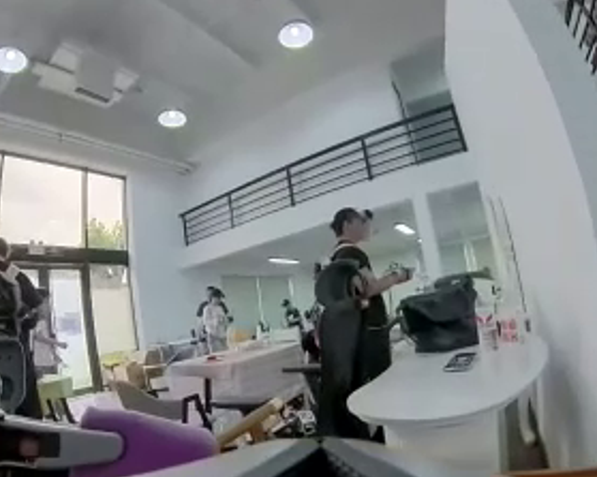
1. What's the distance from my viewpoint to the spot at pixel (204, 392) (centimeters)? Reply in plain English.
The camera is separated from the spot at pixel (204, 392) by 184.7 centimeters.
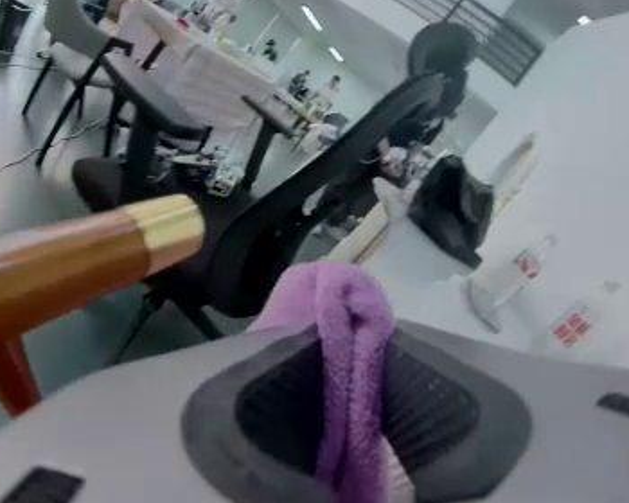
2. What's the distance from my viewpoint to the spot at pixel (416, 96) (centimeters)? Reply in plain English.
The camera is separated from the spot at pixel (416, 96) by 31.2 centimeters.
